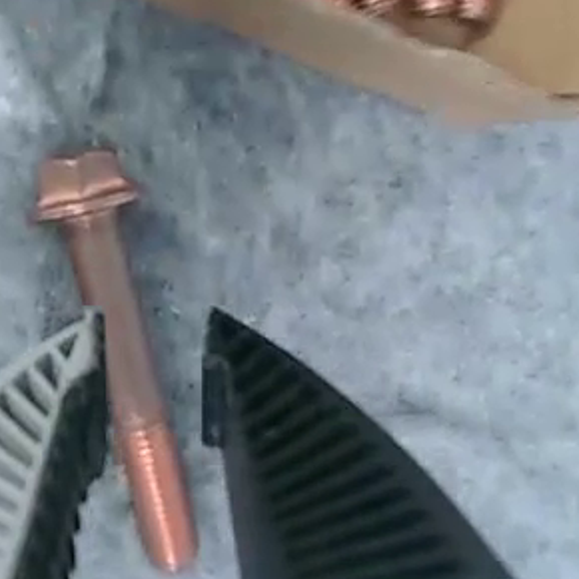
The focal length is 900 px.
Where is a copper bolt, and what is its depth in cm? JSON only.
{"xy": [106, 282], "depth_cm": 13.7}
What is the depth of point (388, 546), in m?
0.09
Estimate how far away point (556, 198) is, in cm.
16.2
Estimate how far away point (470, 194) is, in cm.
15.7
